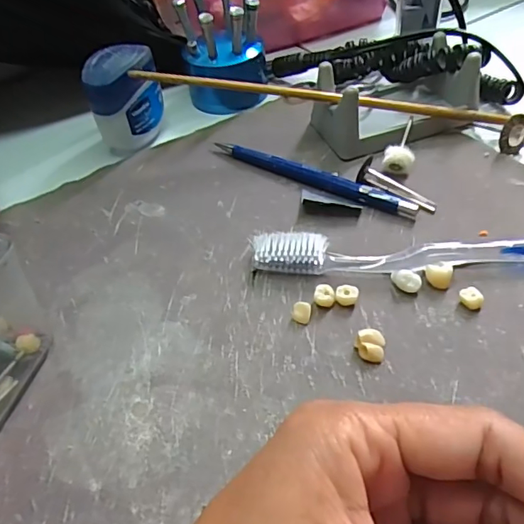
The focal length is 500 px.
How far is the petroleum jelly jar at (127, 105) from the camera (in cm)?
33.0
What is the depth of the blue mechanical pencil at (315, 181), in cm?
29.6
